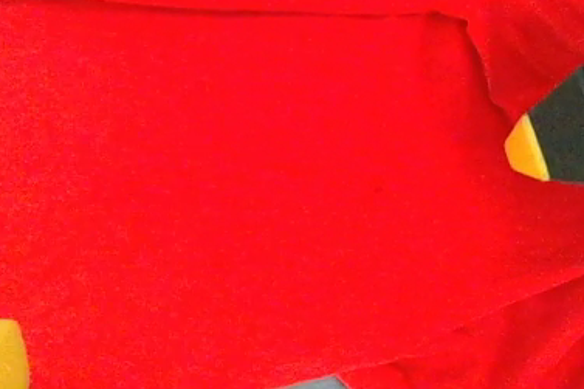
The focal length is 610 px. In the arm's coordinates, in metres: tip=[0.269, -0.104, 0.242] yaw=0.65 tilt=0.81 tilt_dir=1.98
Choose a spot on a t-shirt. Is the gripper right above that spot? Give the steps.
T-shirt: at (203, 200)
Going straight down, the gripper lands at: (207, 323)
Gap right in the picture ≈ -0.005 m
Gap up in the picture ≈ 0.060 m
Picture right, in the arm's axes = (cos(yaw), sin(yaw)) = (cos(0.65), sin(0.65)) = (0.796, 0.605)
Picture up, in the arm's axes = (-sin(yaw), cos(yaw)) = (-0.605, 0.796)
Move = gap right × picture right + gap up × picture up = -0.005 × (0.796, 0.605) + 0.060 × (-0.605, 0.796) = (-0.040, 0.045) m
New position = tip + move = (0.269, -0.104) + (-0.040, 0.045) = (0.229, -0.059) m
Length of the move = √((-0.040)² + 0.045²) = 0.060 m
Lined up (within 0.02 m)? 0.060 ≥ 0.02, so no
